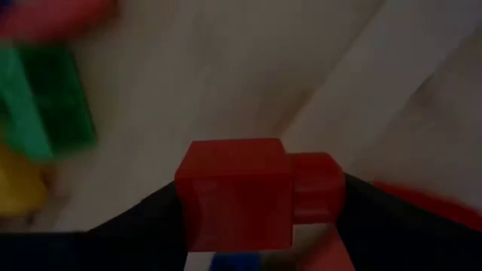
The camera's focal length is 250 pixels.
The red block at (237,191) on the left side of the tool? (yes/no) Yes
